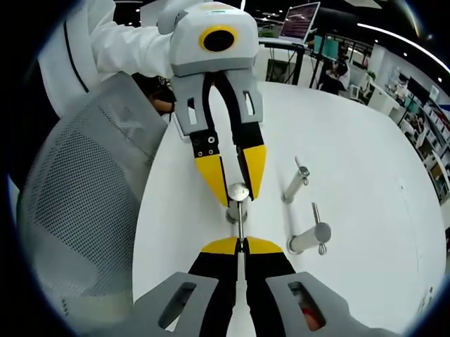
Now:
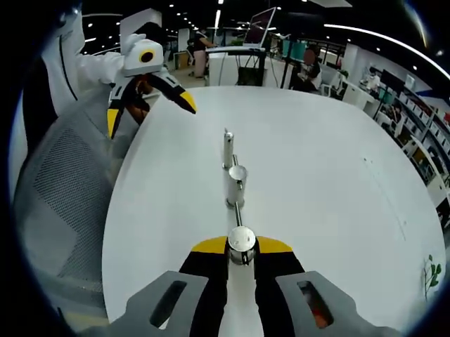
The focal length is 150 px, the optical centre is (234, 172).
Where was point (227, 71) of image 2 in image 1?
[259, 63]
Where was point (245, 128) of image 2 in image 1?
[297, 140]
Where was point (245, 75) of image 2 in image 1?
[275, 69]
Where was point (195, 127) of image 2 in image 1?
hidden
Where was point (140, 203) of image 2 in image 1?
[178, 237]
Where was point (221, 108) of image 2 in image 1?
[267, 110]
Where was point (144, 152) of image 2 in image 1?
[176, 162]
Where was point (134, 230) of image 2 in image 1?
[172, 270]
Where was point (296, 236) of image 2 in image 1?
[343, 275]
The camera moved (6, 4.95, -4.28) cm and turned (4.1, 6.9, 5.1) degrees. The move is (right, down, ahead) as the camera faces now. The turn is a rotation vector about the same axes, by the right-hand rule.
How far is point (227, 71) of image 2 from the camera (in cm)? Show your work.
In image 1: (259, 63)
Lens distortion: too large to triangulate
Estimated depth ≈ 169.4 cm
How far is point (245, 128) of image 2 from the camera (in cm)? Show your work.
In image 1: (297, 140)
Lens distortion: too large to triangulate
Estimated depth ≈ 32.9 cm
